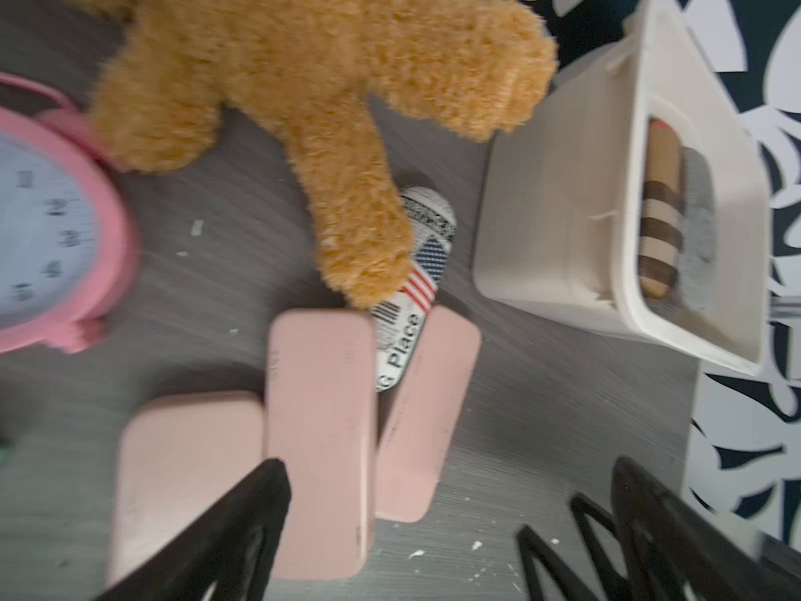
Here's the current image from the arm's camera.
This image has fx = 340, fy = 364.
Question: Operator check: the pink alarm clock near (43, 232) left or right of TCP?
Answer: left

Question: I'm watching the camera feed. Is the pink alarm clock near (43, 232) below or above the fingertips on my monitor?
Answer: above

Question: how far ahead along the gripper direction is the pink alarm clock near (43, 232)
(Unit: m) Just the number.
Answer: 0.081

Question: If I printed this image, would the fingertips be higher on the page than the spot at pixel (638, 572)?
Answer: yes

